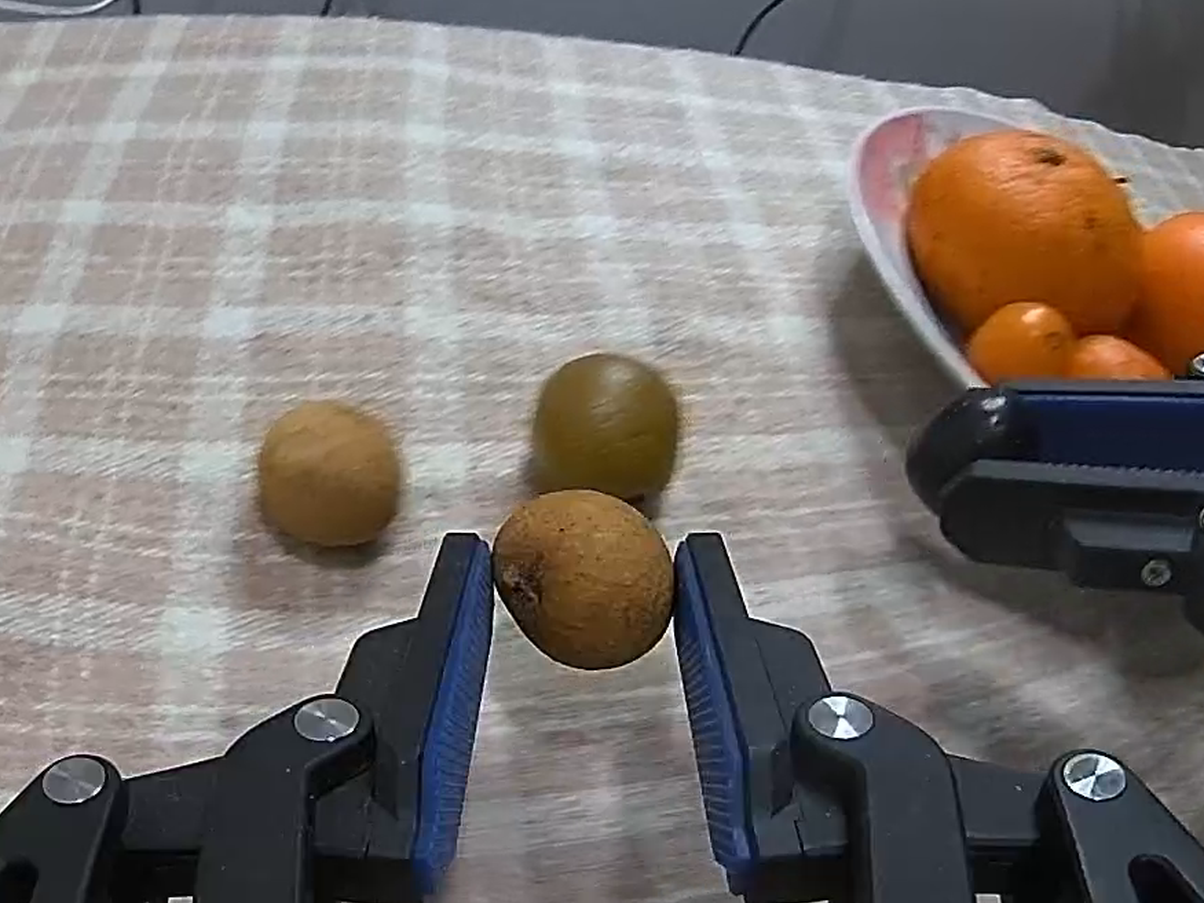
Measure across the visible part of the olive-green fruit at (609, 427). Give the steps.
Real size ≈ 3.0 cm
Opposite edges: (532, 416), (682, 438)
Size in pixels = √((682 − 532)² + (438 − 416)²) = 152 px
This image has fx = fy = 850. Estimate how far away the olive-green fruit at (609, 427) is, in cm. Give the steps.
Depth = focal length × real size / size in pixels = 850 × 3.0 / 152 = 16.8 cm
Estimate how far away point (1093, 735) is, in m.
0.15
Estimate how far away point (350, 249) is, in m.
0.21
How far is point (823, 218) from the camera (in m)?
0.27
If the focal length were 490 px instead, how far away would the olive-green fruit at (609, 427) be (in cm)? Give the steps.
Depth = focal length × real size / size in pixels = 490 × 3.0 / 152 = 9.7 cm
